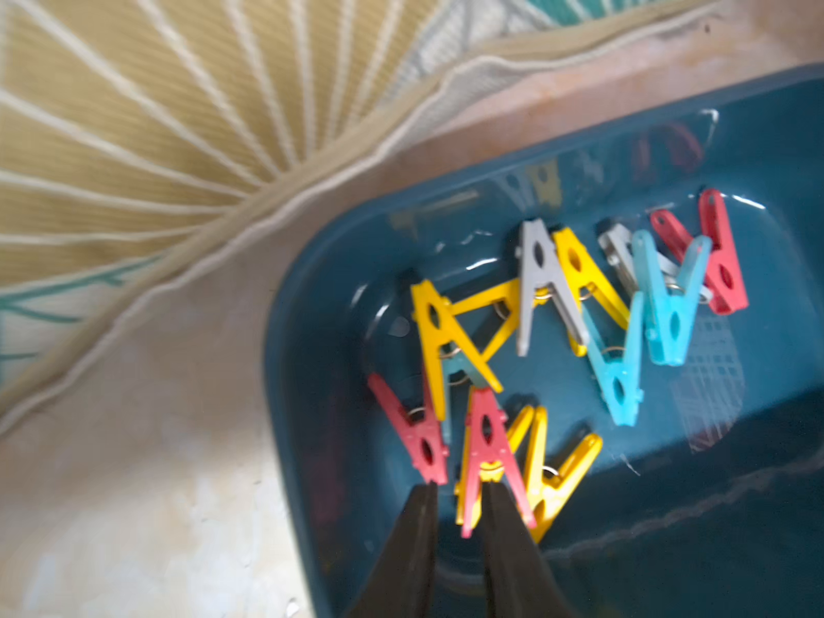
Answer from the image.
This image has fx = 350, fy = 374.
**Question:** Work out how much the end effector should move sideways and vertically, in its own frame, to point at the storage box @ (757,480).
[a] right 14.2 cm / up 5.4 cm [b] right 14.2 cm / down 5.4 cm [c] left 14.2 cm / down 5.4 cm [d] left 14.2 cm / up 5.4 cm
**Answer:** b

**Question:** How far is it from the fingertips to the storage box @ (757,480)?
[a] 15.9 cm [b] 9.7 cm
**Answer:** a

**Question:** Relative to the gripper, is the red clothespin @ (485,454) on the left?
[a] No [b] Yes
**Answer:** a

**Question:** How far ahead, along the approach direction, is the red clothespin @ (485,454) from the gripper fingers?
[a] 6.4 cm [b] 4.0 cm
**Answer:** b

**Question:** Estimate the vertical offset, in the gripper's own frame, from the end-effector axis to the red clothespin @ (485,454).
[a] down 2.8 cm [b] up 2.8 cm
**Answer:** a

